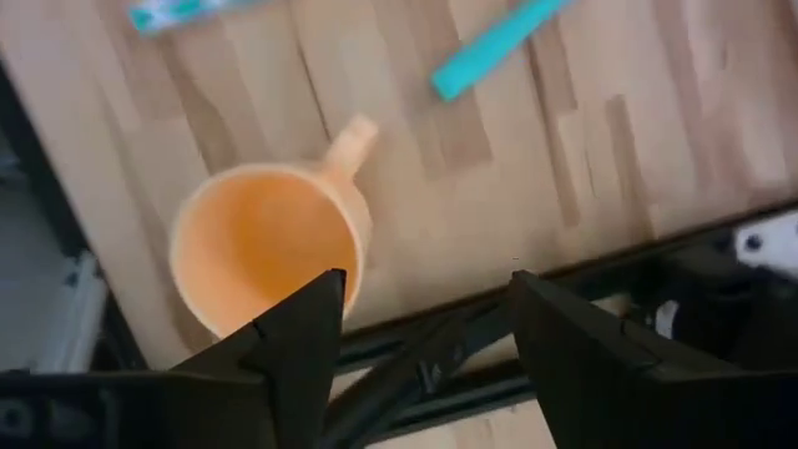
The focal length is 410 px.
How wide is the handle at (x=353, y=144), for grasping purposes? Tell me briefly.
2.2 cm or so.
How far does the handle at (x=353, y=144) lie from the point of view of this shot? Tell me briefly.
Around 25.5 cm.
